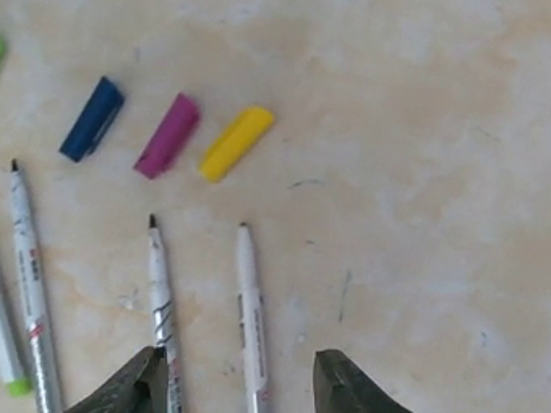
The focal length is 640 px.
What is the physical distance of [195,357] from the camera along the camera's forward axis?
0.292 metres

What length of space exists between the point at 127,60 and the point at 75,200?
0.072 metres

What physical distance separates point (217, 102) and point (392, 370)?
15.0 cm

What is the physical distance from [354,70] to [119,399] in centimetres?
23.5

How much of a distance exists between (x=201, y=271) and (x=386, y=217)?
0.294ft

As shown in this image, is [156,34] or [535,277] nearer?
[535,277]

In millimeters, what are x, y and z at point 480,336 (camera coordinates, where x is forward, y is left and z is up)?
(288, -94, -59)

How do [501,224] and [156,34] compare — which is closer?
[501,224]

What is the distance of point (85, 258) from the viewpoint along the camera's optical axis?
0.987 ft

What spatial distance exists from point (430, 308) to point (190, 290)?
0.366ft

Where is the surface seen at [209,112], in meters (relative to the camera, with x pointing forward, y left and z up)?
(0.309, 0.031, 0.044)

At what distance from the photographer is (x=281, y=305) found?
29.4cm

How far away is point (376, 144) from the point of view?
0.994ft

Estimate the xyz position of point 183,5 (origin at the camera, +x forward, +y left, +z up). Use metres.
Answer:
(0.317, 0.045, 0.097)

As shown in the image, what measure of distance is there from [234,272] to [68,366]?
91 mm

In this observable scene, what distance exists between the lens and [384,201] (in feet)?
0.980

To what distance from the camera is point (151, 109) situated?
31.0 cm

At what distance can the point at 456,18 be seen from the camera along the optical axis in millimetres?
310

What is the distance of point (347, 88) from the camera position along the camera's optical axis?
308mm

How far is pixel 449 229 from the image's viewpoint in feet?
0.970

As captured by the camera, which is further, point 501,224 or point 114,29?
point 114,29
